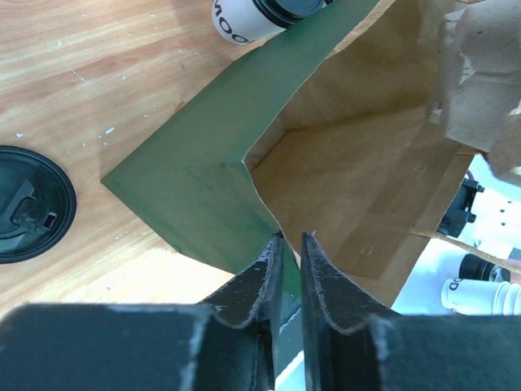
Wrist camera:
**Question:** Tell me if the round black lid at 9,193 is further right than the fingers. Return a boolean.
**Answer:** False

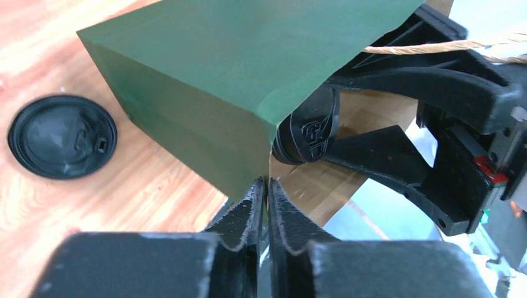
**Question:** Tell me if the green paper bag at 211,64 is further right than the fingers. Return a boolean.
**Answer:** False

